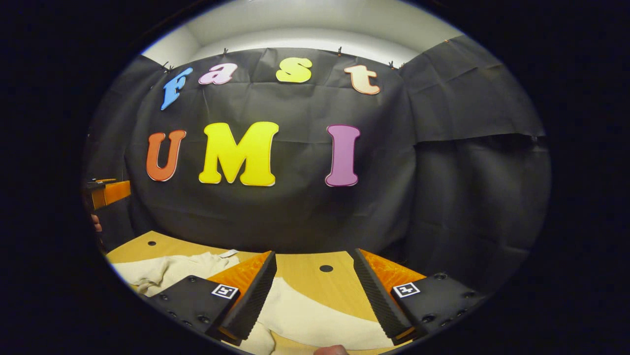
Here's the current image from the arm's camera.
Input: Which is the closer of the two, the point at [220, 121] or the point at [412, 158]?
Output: the point at [220, 121]
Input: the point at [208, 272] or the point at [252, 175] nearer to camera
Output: the point at [208, 272]
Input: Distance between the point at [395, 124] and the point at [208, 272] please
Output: ~1.125m
